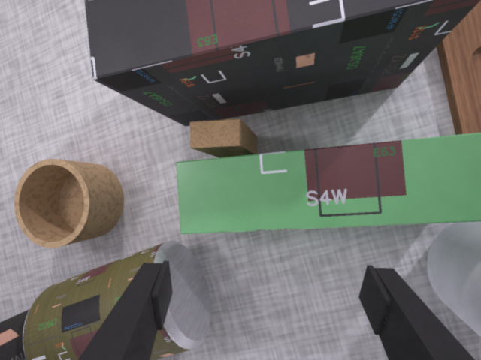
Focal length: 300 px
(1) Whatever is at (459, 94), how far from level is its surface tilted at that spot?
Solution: around 0°
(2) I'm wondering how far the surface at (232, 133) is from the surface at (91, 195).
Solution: around 12.3 centimeters
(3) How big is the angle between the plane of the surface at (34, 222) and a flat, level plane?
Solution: around 90°
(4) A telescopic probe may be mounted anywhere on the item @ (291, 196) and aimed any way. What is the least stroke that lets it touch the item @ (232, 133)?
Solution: around 0.6 centimeters
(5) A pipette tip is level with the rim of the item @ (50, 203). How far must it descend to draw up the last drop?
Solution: around 3.9 centimeters
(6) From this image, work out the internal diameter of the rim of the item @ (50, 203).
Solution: around 5.9 centimeters
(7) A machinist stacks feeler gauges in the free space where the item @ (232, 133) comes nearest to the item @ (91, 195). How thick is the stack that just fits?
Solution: around 9.3 centimeters
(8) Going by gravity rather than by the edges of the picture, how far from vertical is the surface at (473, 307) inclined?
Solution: around 1°
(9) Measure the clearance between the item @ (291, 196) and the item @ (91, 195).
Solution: around 7.9 centimeters
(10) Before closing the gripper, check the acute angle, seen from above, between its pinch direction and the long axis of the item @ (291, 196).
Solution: around 5°
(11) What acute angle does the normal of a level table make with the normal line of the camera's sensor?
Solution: around 12°
